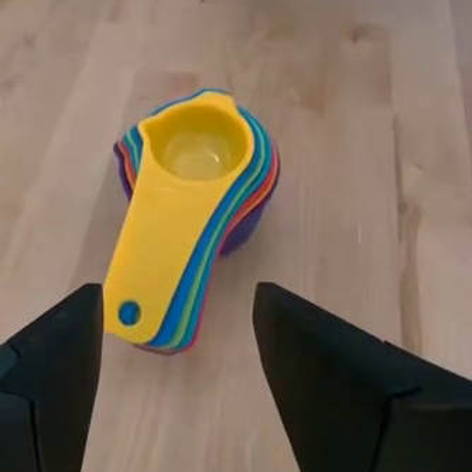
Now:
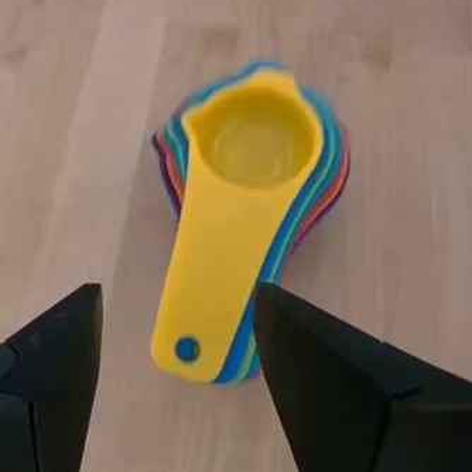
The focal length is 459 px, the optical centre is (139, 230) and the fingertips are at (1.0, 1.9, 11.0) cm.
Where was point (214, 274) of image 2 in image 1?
[156, 248]
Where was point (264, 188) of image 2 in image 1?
[203, 180]
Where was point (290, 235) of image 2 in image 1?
[224, 221]
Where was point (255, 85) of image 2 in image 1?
[201, 103]
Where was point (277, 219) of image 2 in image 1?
[212, 205]
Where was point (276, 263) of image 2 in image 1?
[210, 243]
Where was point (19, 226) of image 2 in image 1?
out of view
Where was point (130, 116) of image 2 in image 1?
[100, 141]
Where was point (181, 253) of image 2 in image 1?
[128, 230]
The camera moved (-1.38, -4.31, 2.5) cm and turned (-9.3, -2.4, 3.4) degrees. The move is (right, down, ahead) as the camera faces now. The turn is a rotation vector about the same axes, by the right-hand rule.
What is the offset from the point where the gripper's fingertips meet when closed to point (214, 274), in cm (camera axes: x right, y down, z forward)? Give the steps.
In image 1: (156, 248)
Lens distortion: small
Without the rotation = (156, 248) rotated by (9.3, 2.4, -3.4) degrees = (174, 172)
Parallax in y = 172 - 274 = -102 px
Pixels from centre = 172 - 230 = -58 px
Depth = (focal length * move down - pixels from centre * move ahead) / parallax = (459 * (-4.31) - (-58) * 2.5) / (-102) = (-1978.29 - (-145)) / (-102) = -1833.29 / (-102) = 18.0 cm
Right of the camera = (x - centre x) * depth / focal length = (214 - 139) * 18.0 / 459 = 2.9 cm
Down from the camera = (y - centre y) * depth / focal length = (274 - 230) * 18.0 / 459 = 1.7 cm
Offset = (right, down, depth) - fingertips = (2.9, 1.7, 18.0) - (1.0, 1.9, 11.0) = (1.9, -0.2, 7.0) cm
Is that point where the fingertips would close? no
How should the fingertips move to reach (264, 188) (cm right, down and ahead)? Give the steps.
In image 1: (203, 180)
Lens distortion: small
Without the rotation = (203, 180) rotated by (9.3, 2.4, -3.4) degrees = (220, 97)
Parallax in y = 97 - 188 = -91 px
Pixels from centre = 97 - 230 = -133 px
Depth = (focal length * move down - pixels from centre * move ahead) / parallax = (459 * (-4.31) - (-133) * 2.5) / (-91) = (-1978.29 - (-332.5)) / (-91) = -1645.79 / (-91) = 18.1 cm
Right of the camera = (x - centre x) * depth / focal length = (264 - 139) * 18.1 / 459 = 4.9 cm
Down from the camera = (y - centre y) * depth / focal length = (188 - 230) * 18.1 / 459 = -1.7 cm
Offset = (right, down, depth) - fingertips = (4.9, -1.7, 18.1) - (1.0, 1.9, 11.0) = (3.9, -3.6, 7.1) cm
Is that point where the fingertips would close? no
